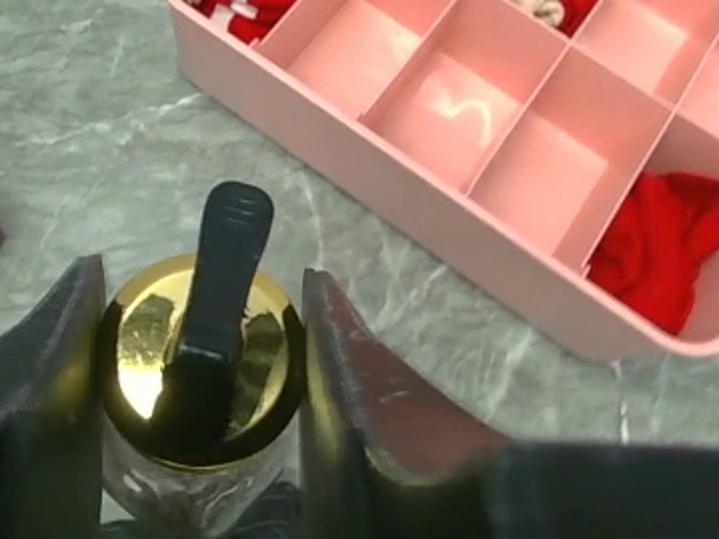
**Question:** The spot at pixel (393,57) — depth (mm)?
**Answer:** around 448 mm

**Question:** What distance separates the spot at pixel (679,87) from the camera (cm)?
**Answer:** around 44.8 cm

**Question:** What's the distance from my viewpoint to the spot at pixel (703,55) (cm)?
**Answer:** around 42.1 cm

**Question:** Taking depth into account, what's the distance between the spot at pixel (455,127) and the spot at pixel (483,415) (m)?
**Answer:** around 0.155 m

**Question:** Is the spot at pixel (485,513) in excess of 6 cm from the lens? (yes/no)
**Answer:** no

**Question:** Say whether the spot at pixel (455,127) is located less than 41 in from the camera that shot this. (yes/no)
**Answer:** yes

